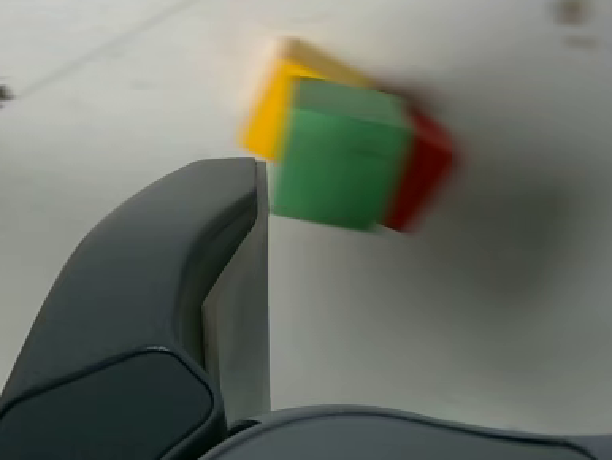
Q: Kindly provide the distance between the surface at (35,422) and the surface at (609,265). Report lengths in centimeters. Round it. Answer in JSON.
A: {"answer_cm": 30}
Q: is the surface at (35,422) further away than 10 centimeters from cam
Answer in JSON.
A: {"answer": false}
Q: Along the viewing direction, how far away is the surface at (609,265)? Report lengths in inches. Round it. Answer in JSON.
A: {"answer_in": 12}
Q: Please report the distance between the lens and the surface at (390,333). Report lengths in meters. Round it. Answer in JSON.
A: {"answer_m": 0.33}
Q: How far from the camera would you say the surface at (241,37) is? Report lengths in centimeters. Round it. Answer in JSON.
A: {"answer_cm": 27}
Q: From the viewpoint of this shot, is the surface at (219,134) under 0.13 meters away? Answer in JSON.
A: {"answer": false}
